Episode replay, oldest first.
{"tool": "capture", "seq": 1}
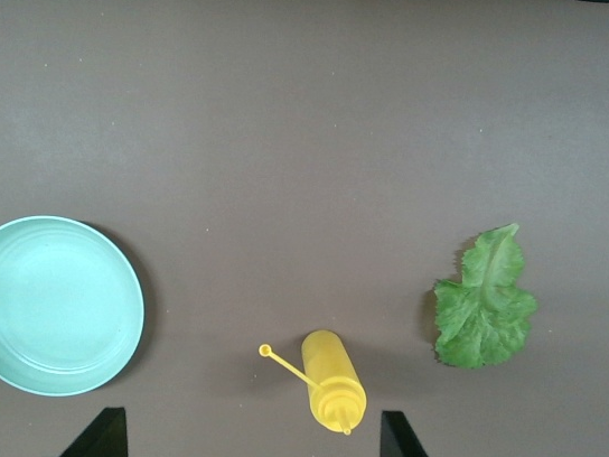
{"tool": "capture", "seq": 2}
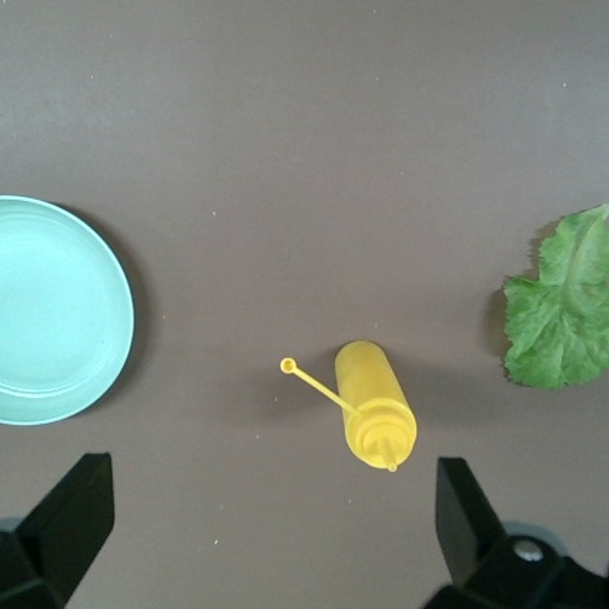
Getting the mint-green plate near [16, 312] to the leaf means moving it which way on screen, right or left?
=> right
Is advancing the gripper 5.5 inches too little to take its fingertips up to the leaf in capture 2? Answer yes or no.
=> yes
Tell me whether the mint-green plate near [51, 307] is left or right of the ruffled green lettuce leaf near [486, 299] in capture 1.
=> left
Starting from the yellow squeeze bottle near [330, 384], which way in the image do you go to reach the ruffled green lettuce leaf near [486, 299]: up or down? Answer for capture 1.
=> up
